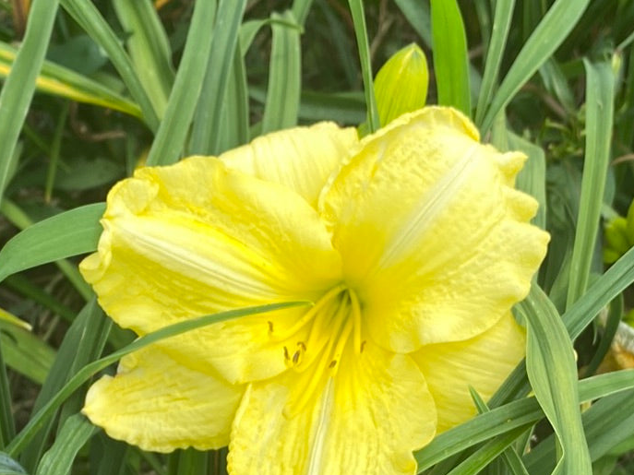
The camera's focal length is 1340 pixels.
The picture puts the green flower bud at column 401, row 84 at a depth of 37 centimeters.
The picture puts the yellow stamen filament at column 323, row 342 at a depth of 38 centimeters.
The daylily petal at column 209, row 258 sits 36 centimeters from the camera.
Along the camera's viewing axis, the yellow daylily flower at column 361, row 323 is 38 centimeters out.
